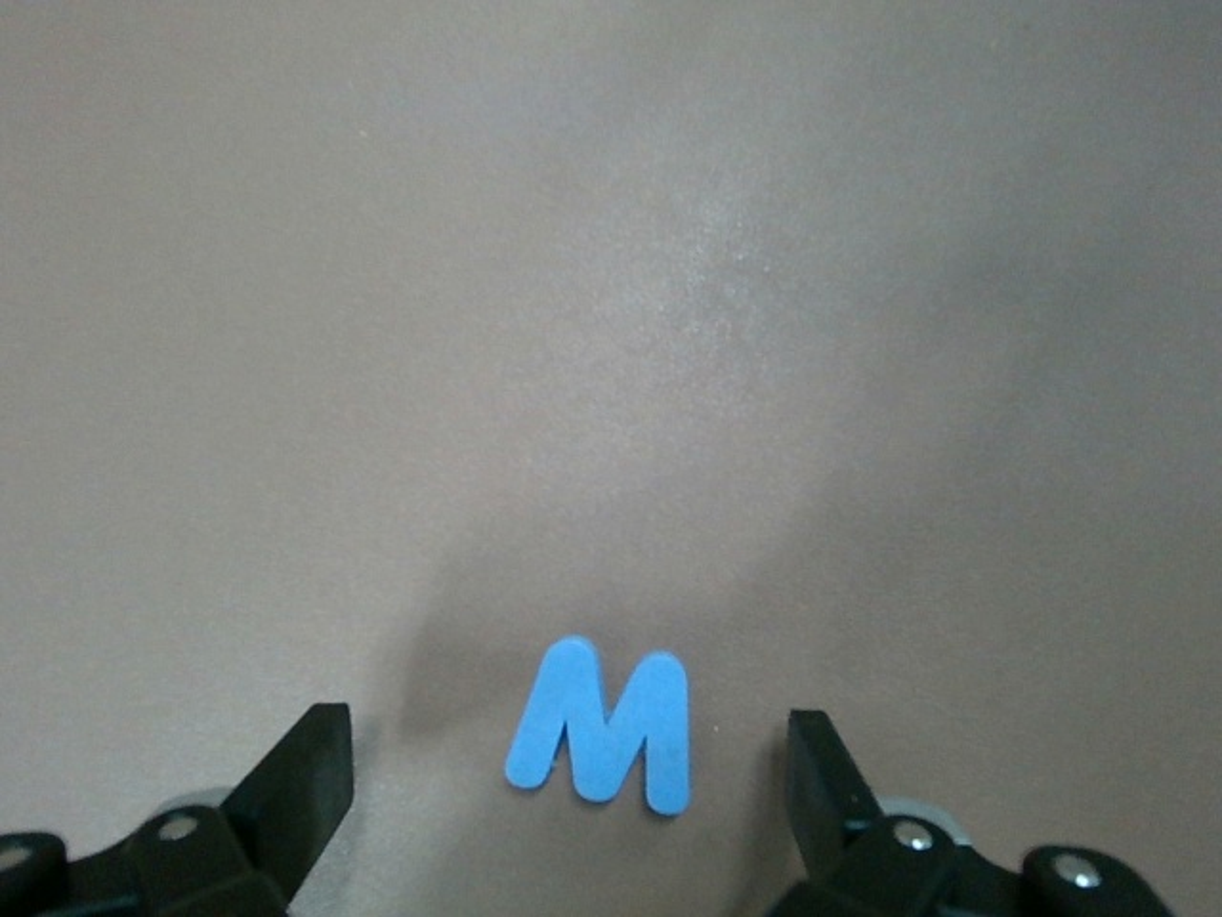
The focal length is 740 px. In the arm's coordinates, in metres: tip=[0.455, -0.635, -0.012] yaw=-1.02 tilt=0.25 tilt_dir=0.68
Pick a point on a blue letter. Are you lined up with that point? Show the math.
Blue letter: pixel (566, 698)
Spot straight below the gripper: (570, 746)
Gap right in the image ≈ 0.001 m
Gap up in the image ≈ 0.013 m
Image right, in the arm's axes = (cos(yaw), sin(yaw)) = (cos(-1.02), sin(-1.02)) = (0.523, -0.852)
Image up, in the arm's axes = (-sin(yaw), cos(yaw)) = (0.852, 0.523)
Move = gap right × image right + gap up × image up = 0.001 × (0.523, -0.852) + 0.013 × (0.852, 0.523) = (0.012, 0.006) m
New position = tip + move = (0.455, -0.635) + (0.012, 0.006) = (0.467, -0.629) m
Length of the move = √(0.012² + 0.006²) = 0.013 m
Lined up (within 0.02 m)? 0.013 < 0.02, so yes
